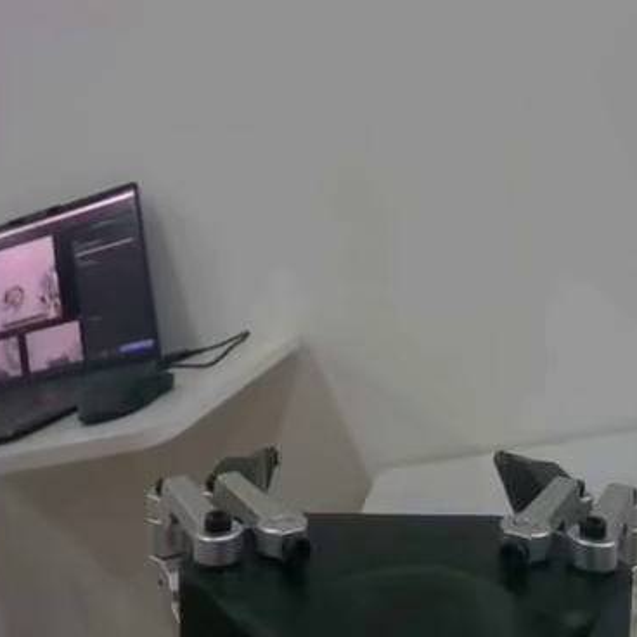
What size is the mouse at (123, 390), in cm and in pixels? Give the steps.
Real span ~ 9.1 cm
Edge pixels: (78, 406), (172, 374)
Span in pixels = sqrt((172 - 78)**2 + (406 - 374)**2) = 99 px
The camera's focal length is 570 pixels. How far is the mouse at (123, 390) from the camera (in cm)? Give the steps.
Distance = focal length * real span / span in pixels = 570 * 9.1 / 99 = 52.4 cm
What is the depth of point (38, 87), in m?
0.790
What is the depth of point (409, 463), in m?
0.773
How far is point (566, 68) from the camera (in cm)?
64.8
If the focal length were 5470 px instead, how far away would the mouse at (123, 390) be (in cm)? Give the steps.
Distance = focal length * real span / span in pixels = 5470 * 9.1 / 99 = 502.8 cm
